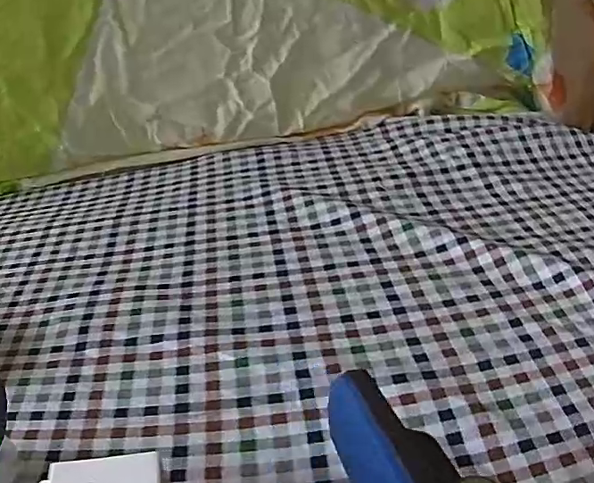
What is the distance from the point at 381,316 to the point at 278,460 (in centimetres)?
9.8

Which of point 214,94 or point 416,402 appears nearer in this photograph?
point 416,402

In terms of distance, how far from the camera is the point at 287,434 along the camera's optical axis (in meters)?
0.210

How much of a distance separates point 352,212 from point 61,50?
0.850ft

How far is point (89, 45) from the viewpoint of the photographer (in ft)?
1.288

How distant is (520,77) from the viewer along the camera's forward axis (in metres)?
0.492

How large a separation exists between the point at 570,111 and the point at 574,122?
0.052 feet

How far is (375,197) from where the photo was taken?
1.242 feet

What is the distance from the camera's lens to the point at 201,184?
1.390 feet

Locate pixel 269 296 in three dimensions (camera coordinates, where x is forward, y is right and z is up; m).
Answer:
(0.293, -0.014, -0.030)

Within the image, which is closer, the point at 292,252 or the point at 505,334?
the point at 505,334

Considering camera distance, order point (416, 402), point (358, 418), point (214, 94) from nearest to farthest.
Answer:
point (358, 418) → point (416, 402) → point (214, 94)

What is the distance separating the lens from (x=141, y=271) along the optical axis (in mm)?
324

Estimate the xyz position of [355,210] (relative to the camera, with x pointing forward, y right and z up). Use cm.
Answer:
(35.8, 3.9, 2.0)

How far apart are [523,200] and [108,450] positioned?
12.01 inches

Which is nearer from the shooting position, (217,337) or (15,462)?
(15,462)

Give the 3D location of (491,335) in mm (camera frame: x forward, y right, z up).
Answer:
(251, 96, -44)

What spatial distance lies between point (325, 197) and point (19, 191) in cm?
27.8

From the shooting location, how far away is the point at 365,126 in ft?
1.584

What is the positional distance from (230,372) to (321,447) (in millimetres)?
61

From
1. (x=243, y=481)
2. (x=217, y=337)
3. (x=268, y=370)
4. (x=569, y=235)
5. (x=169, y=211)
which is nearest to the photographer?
(x=243, y=481)

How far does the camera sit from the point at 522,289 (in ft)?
0.911

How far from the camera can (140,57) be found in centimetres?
41.0
